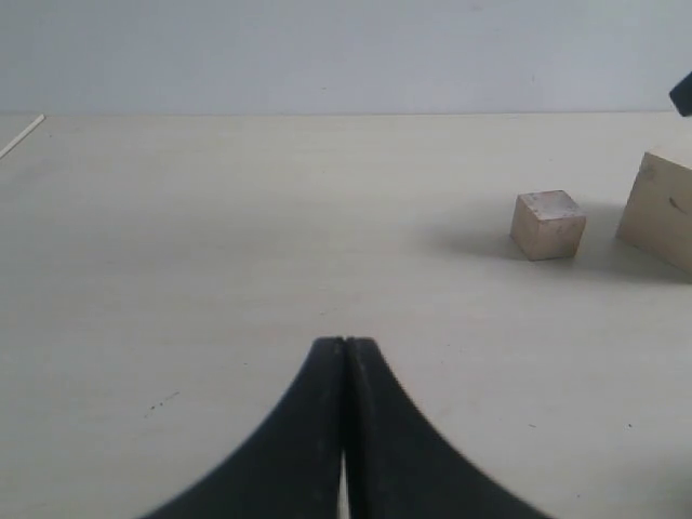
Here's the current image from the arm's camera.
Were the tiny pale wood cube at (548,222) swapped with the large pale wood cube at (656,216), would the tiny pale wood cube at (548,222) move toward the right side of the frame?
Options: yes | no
yes
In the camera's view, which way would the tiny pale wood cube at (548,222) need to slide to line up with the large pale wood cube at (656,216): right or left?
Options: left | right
right
